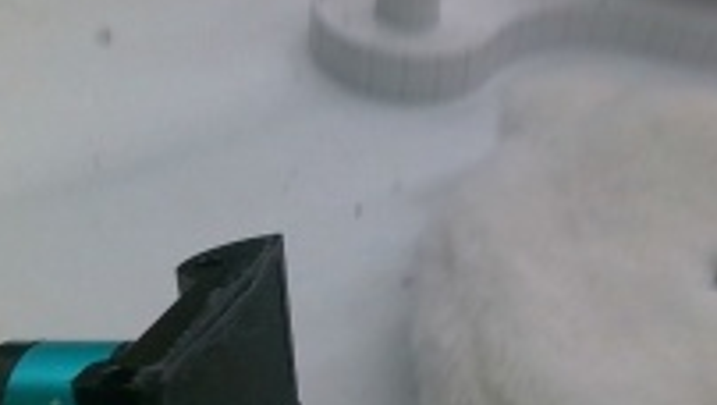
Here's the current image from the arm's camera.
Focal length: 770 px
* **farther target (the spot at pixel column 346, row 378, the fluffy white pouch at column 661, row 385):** the spot at pixel column 346, row 378
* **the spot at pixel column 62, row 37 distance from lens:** 25 centimeters
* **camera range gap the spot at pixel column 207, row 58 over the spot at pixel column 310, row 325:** 8 centimeters
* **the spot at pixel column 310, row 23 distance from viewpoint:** 25 centimeters
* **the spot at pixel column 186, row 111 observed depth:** 23 centimeters
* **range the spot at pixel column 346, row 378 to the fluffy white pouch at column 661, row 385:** 6 centimeters
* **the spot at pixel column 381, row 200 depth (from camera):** 20 centimeters
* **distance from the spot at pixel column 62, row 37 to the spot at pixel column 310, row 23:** 7 centimeters
